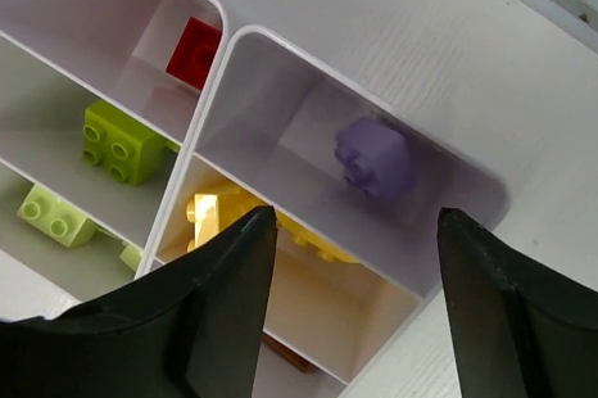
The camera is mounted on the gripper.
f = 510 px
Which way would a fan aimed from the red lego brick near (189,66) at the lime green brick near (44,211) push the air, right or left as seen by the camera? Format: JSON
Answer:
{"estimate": "left"}
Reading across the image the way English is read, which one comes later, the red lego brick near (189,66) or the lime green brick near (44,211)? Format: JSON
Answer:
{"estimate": "the red lego brick"}
